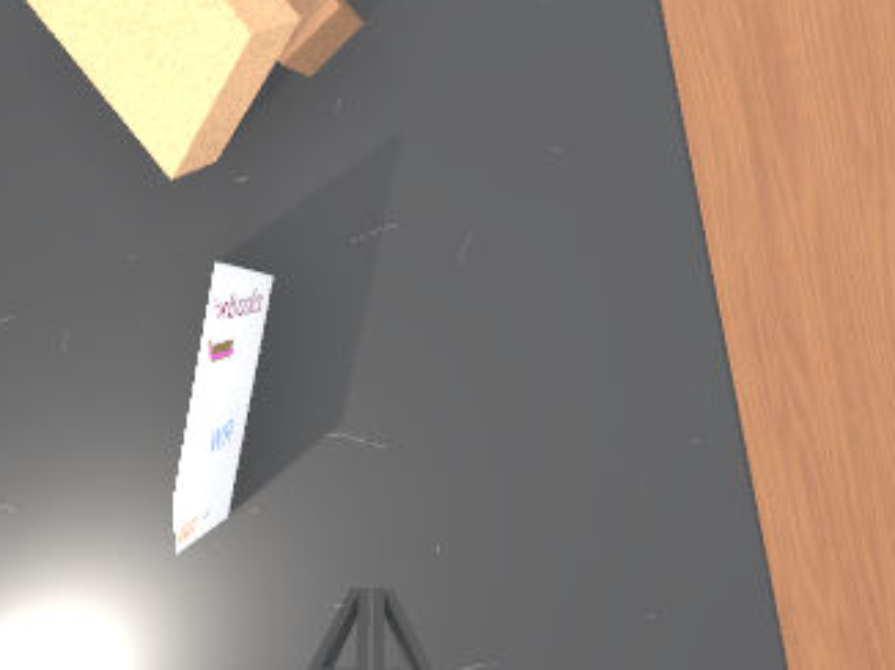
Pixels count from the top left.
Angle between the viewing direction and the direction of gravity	13°
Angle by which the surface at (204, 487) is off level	90°
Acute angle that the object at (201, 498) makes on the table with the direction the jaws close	78°
